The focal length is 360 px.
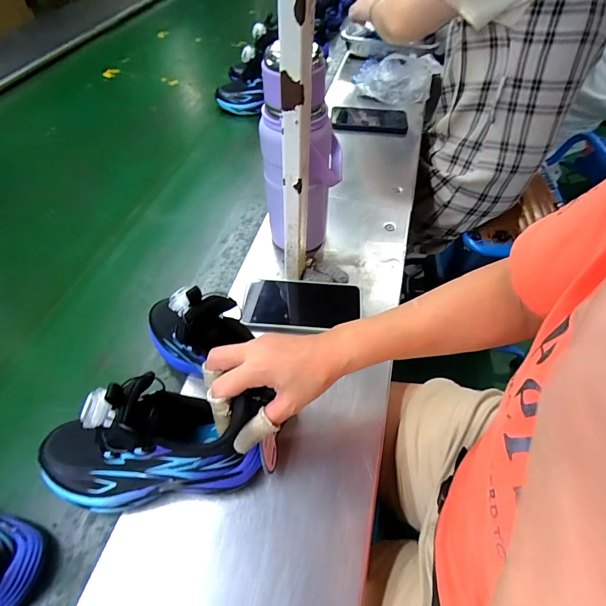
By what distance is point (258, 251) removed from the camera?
1.901ft

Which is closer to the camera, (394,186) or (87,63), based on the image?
(394,186)

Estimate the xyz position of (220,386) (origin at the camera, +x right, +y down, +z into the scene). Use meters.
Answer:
(-0.072, 0.073, 0.316)

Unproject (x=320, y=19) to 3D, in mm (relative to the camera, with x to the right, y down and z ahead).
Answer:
(49, -804, 1029)

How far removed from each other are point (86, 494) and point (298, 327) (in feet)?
0.91

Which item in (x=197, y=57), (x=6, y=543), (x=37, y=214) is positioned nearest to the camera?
(x=6, y=543)

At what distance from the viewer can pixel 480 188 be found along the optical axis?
0.77m

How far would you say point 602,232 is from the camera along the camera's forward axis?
21.6 centimetres

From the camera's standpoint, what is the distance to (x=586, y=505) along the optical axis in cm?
8.9

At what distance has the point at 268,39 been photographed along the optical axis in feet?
2.82

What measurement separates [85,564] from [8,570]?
0.197 feet

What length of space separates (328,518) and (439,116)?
0.83m

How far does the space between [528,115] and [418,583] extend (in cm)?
76.4

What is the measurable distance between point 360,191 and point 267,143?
258 millimetres

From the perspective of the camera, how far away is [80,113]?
1163 millimetres

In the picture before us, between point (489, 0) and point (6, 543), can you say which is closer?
point (6, 543)

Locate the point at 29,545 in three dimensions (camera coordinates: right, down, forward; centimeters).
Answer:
(-24.9, 22.1, 33.0)

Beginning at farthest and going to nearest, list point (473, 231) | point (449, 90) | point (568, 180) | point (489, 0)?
point (568, 180)
point (473, 231)
point (449, 90)
point (489, 0)

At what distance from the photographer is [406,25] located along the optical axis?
687 mm

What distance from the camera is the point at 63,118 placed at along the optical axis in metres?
1.17

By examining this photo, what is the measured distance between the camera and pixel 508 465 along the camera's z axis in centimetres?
21.4

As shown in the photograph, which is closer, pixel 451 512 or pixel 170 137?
pixel 451 512

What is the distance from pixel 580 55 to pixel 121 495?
926 mm
